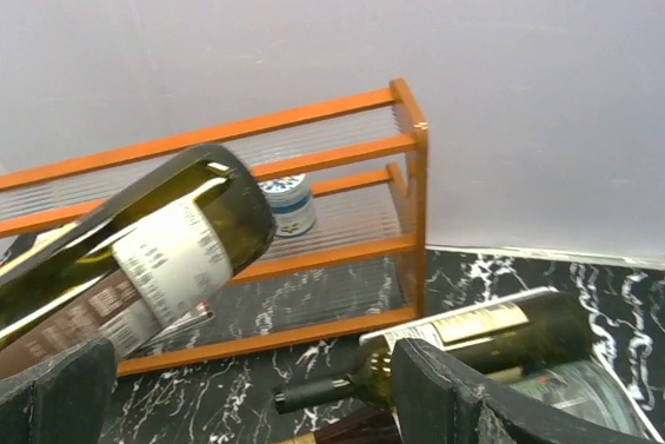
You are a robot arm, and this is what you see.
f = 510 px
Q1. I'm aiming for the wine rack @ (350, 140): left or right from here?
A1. right

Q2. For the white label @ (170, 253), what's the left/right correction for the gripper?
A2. left: 4.2 cm

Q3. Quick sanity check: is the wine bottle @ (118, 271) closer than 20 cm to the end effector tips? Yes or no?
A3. yes

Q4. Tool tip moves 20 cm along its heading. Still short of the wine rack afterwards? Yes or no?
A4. yes

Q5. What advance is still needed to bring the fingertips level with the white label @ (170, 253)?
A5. 8.4 cm

